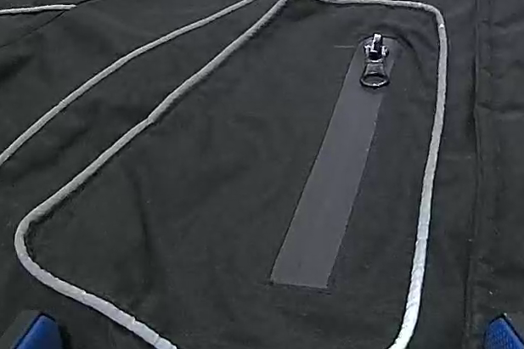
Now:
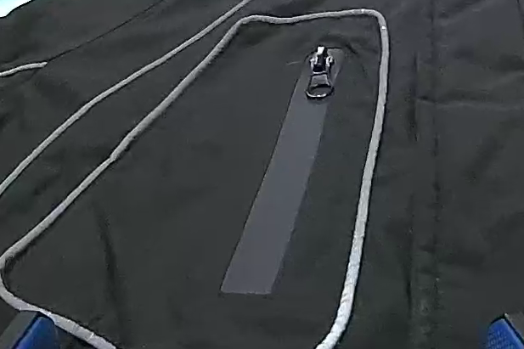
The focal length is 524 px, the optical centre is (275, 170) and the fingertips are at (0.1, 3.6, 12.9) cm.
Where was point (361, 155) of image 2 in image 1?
[421, 154]
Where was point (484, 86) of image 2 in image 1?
out of view
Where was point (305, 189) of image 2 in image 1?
[360, 181]
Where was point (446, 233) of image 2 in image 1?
[505, 245]
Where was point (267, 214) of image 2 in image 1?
[319, 202]
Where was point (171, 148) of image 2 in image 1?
[214, 118]
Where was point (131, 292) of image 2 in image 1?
[170, 273]
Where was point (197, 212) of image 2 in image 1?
[245, 192]
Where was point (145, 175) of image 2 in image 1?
[185, 144]
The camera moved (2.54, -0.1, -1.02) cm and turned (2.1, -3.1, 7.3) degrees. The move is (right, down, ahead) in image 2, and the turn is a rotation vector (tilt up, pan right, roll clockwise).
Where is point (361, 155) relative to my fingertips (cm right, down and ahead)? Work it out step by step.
In image 1: (421, 154)
Lens distortion: small
Corrected for the turn = (421, 154) rotated by (-2.1, 3.1, -7.3) degrees = (450, 153)
Parallax in x = 450 - 361 = 89 px
Pixels from centre = 450 - 275 = 175 px
Depth = (focal length · move right - pixels from centre · move ahead) / parallax = (524 · 2.54 - 175 · (-1.02)) / 89 = (1330.96 - (-178.5)) / 89 = 1509.46 / 89 = 17.0 cm
Right of the camera = (x - centre x) · depth / focal length = (361 - 275) · 17.0 / 524 = 2.8 cm
Down from the camera = (y - centre y) · depth / focal length = (155 - 170) · 17.0 / 524 = -0.5 cm
Offset = (right, down, depth) - fingertips = (2.8, -0.5, 17.0) - (0.1, 3.6, 12.9) = (2.7, -4.1, 4.1) cm
Would the fingertips close on that exact spot? no
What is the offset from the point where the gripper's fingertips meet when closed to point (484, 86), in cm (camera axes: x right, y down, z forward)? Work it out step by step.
In image 1: out of view, so can't triangulate
Estimated depth ≈ 17.6 cm
Right of the camera ≈ 7.5 cm
Down from the camera ≈ -3.0 cm
Offset = (right, down, depth) - fingertips = (7.5, -3.0, 17.6) - (0.1, 3.6, 12.9) = (7.4, -6.6, 4.7) cm
Would the fingertips close on that exact spot? no
